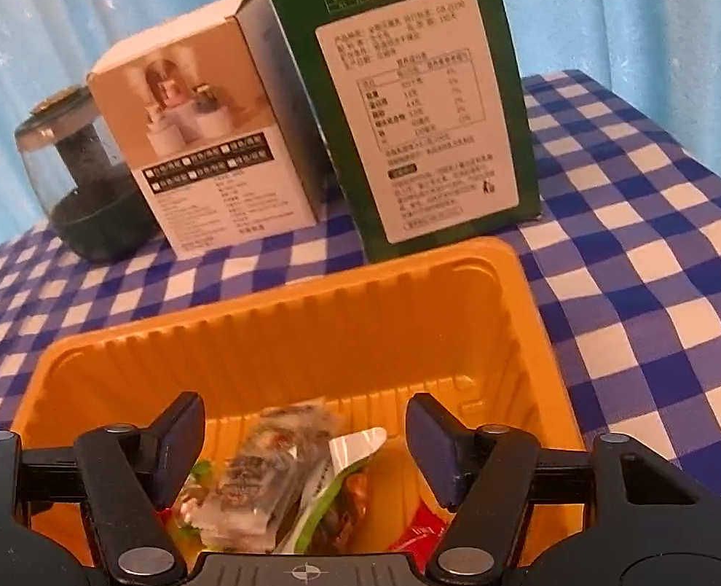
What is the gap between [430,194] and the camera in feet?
1.134

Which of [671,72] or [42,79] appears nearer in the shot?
[671,72]

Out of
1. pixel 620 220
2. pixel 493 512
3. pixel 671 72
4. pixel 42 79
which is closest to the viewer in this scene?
pixel 493 512

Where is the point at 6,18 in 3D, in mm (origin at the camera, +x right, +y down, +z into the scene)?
(-543, -429, 638)

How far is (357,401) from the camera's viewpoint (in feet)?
0.950

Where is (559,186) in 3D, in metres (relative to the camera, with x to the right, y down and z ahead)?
(0.152, -0.079, 0.389)

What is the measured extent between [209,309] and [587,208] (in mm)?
262

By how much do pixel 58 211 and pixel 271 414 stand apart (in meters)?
0.357

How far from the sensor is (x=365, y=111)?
307 mm

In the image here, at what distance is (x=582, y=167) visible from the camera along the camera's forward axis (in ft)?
1.307

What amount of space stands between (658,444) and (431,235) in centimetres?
20.2

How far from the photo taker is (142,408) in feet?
1.004

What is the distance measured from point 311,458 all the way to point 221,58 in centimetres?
27.8

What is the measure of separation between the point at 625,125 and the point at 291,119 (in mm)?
289

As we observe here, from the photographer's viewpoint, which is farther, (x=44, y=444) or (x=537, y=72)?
(x=537, y=72)

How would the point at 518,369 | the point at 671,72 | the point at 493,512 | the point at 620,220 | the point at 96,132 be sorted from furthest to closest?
1. the point at 671,72
2. the point at 96,132
3. the point at 620,220
4. the point at 518,369
5. the point at 493,512

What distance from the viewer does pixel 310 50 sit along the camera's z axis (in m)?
0.281

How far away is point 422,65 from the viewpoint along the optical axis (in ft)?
0.959

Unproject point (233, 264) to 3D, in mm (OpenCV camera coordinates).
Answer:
(-101, -22, 427)

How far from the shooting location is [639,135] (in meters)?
0.402

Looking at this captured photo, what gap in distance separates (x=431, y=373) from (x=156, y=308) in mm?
245

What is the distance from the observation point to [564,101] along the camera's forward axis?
1.613 ft
